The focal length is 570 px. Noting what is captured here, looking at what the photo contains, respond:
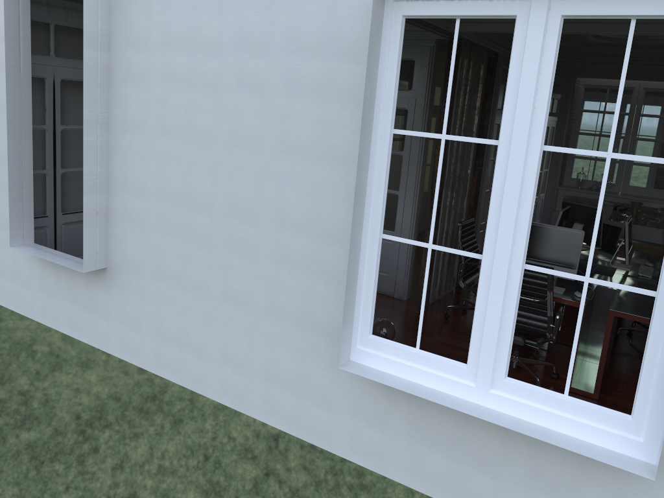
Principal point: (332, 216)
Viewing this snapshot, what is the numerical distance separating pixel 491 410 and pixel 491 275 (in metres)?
0.66

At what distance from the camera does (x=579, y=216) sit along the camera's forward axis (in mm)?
6214

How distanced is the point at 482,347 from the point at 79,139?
5.11 meters

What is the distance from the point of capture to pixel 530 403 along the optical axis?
2685 mm

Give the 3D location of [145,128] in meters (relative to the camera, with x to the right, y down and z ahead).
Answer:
(-1.30, -0.61, 3.99)

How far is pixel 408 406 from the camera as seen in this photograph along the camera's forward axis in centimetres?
318

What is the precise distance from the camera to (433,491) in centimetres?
316

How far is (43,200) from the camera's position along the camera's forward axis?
236 inches

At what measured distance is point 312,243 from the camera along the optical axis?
3377 mm

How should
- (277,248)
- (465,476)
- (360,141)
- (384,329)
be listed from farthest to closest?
(384,329) → (277,248) → (465,476) → (360,141)

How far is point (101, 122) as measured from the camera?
4135mm

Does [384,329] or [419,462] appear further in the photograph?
[384,329]

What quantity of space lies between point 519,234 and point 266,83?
1.71m

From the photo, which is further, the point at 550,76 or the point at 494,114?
the point at 494,114

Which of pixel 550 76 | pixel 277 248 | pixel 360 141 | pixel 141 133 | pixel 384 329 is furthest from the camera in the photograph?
pixel 384 329

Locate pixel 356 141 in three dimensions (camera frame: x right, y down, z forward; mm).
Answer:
(133, -411, 3140)

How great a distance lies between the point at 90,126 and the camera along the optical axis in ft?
13.3

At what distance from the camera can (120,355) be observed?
445cm

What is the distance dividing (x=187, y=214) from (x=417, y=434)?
79.7 inches

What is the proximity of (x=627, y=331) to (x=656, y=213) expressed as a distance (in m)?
2.06

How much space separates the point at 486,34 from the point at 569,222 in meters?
2.24

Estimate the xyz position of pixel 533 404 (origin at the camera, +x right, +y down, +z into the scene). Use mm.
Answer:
(939, 877, 2679)

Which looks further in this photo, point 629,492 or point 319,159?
point 319,159
